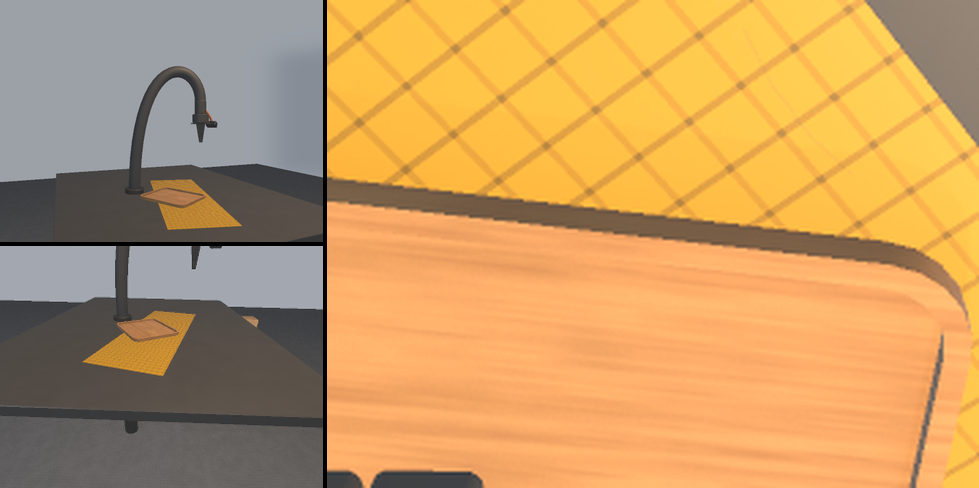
### Estimate how far the spot at pixel column 355, row 241 lies from the tray at column 541, row 358 in the physical scene. In cm, please.
They're about 5.6 centimetres apart.

### camera to the spot at pixel column 579, row 170 distance pls
In cm, please.
35.2 centimetres from the camera.

### How far off is the tray at column 541, row 358 from whoever took this picture (cm)?
It's about 37.8 centimetres away.

### Give me the range from the camera to the spot at pixel column 412, row 178. In cm, please.
35.7 centimetres, roughly.

### Estimate, in the real 3D scene, the distance from the spot at pixel column 541, row 42 to the spot at pixel column 579, row 170. In cm, please.
Looks like 3.4 centimetres.

### Camera-to-spot at pixel column 541, row 42 range (cm)?
Its depth is about 33.5 centimetres.

### depth from camera for the spot at pixel column 355, row 241
In cm, please.
About 36.4 centimetres from the camera.

